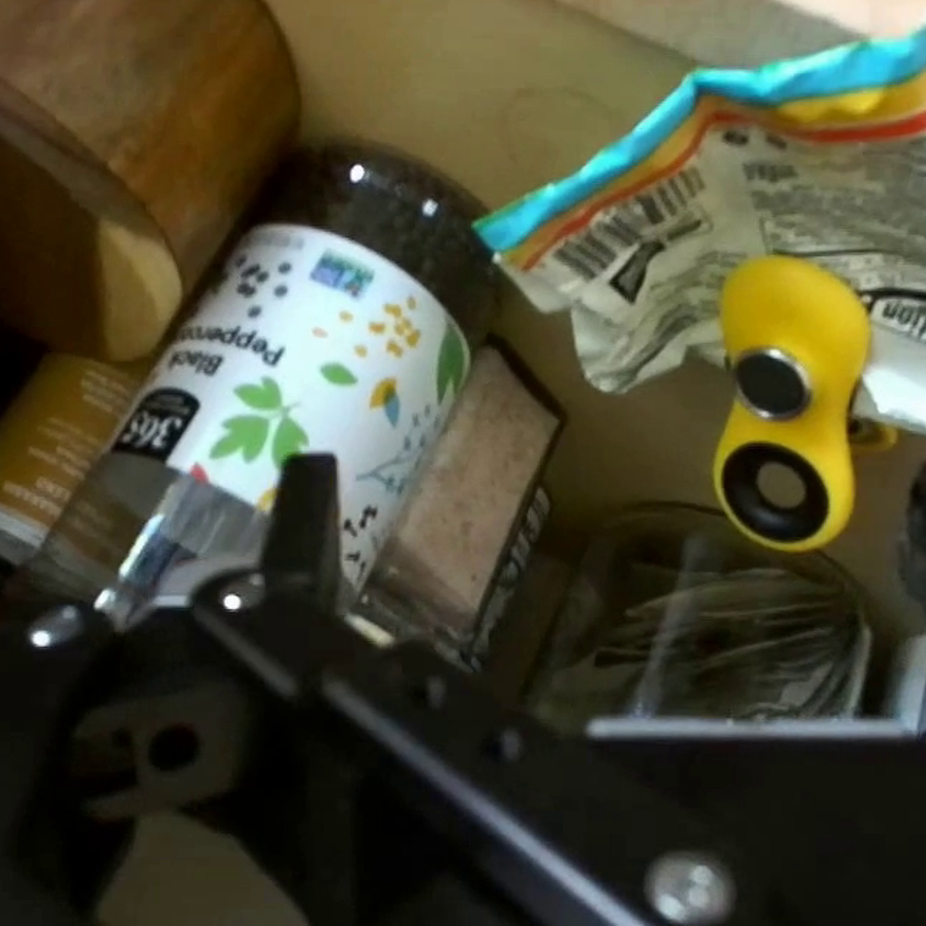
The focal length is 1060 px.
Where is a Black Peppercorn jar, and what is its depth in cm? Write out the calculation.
Pixel: (313, 362)
Edges: (170, 338), (408, 484)
Size in pixels = √((408 - 170)² + (484 - 338)²) = 279 px
Actual size ≈ 6.2 cm
Distance from the camera = focal length · actual size / size in pixels = 1060 · 6.2 / 279 = 23.6 cm
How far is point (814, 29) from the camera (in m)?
0.170
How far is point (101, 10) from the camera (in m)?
0.202
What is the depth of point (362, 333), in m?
0.229
